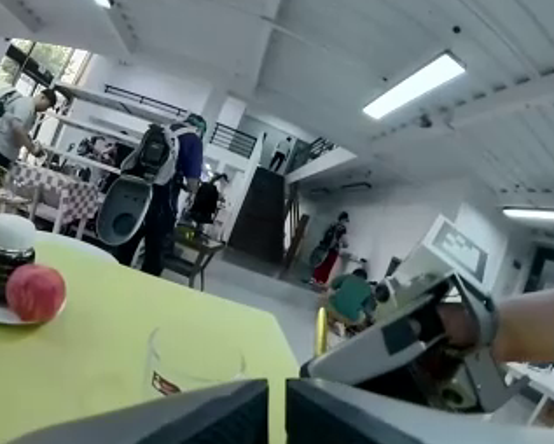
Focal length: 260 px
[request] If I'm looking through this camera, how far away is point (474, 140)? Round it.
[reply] 8 feet.
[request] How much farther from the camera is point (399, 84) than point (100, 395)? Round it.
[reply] 5 feet.
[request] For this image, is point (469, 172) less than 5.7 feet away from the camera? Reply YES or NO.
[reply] NO.
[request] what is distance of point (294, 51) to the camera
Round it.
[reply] 8 feet.
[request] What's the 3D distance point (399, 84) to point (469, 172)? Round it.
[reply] 7 feet.
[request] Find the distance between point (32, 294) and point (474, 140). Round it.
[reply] 11 feet.
